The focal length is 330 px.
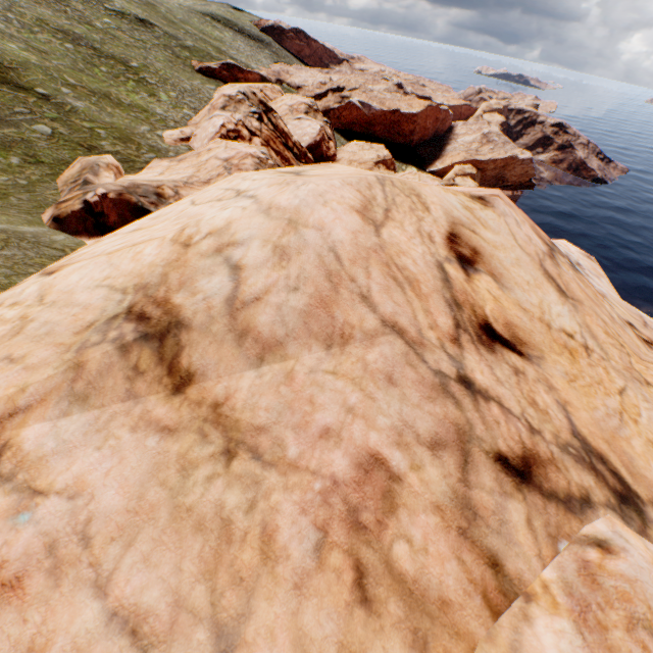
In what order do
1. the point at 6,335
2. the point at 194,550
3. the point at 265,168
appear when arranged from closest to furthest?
the point at 194,550 < the point at 6,335 < the point at 265,168

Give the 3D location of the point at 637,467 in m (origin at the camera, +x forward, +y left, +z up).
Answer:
(3.85, -3.67, -1.67)

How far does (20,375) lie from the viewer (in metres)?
3.34

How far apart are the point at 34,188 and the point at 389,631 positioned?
103 feet

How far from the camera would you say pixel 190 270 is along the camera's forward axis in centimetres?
413

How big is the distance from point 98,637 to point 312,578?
1492mm

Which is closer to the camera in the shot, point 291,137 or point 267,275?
point 267,275

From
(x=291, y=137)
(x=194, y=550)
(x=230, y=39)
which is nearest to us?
(x=194, y=550)

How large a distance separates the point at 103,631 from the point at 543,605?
327 cm

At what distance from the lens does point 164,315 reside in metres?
3.67

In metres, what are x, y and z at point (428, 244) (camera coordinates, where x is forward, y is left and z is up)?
(5.16, -1.61, 1.30)

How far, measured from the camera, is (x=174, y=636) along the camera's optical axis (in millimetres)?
2236

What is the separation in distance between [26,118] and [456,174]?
65.5m

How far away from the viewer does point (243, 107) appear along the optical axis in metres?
39.0

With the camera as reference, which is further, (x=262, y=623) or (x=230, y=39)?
(x=230, y=39)

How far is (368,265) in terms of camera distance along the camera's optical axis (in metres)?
4.26

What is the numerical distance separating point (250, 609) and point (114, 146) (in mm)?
38912

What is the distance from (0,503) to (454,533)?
3.84 m

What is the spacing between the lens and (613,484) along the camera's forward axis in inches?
138

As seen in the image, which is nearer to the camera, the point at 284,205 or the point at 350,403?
the point at 350,403

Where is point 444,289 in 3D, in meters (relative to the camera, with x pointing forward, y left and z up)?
(4.70, -1.70, 0.54)

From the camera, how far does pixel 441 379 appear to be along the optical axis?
3602 millimetres

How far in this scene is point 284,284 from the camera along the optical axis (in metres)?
3.90
